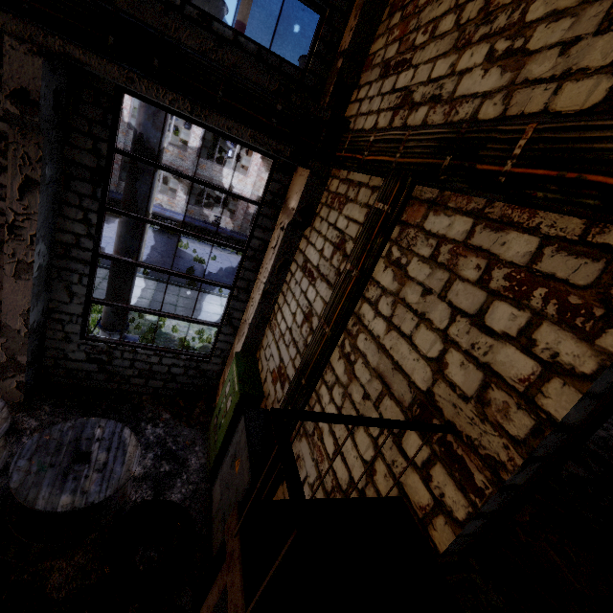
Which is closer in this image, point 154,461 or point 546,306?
point 546,306

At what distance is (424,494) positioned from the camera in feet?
7.87

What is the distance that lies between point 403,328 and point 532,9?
2.87 m

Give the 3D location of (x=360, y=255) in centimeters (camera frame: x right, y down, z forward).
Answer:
(69, -65, 391)

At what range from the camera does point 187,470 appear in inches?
260

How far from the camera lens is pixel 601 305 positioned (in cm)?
169

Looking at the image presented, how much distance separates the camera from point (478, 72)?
2.92 meters

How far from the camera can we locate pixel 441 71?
3.44m

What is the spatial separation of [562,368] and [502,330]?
43 cm

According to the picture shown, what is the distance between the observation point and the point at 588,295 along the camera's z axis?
5.75ft

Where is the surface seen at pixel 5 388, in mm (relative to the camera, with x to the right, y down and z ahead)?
(-5943, 1616, 6047)

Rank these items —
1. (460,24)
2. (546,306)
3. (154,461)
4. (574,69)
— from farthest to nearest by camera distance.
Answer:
(154,461) > (460,24) > (574,69) > (546,306)

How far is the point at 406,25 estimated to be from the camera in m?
4.39

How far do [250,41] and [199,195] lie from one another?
3056 cm

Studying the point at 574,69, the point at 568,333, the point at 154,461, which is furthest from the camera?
the point at 154,461

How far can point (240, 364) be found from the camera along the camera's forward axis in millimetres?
6473

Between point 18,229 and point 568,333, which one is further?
point 18,229

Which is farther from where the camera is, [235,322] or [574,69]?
[235,322]

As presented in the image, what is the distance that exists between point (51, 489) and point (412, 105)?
6849 millimetres

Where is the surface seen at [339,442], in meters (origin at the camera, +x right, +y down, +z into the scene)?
(0.38, 1.57, 3.55)

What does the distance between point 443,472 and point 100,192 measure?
679cm

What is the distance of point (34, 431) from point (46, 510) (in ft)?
9.59

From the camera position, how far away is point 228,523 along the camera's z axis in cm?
206
